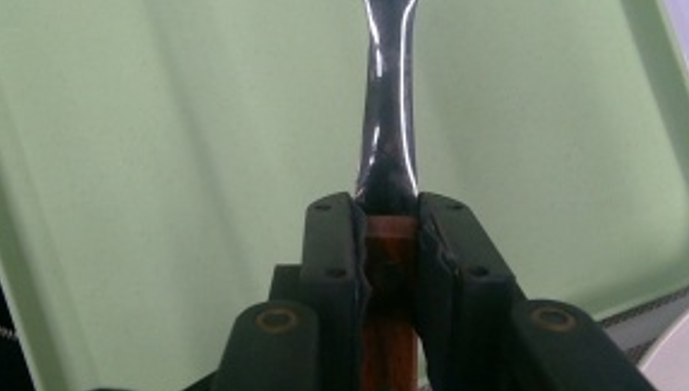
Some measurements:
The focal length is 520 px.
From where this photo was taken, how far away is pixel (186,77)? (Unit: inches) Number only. 8.0
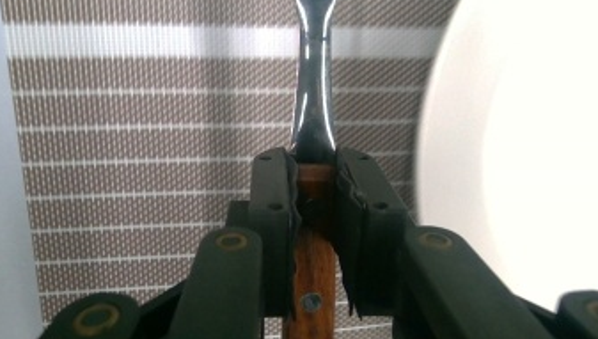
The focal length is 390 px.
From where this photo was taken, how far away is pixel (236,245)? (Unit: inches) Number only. 2.7
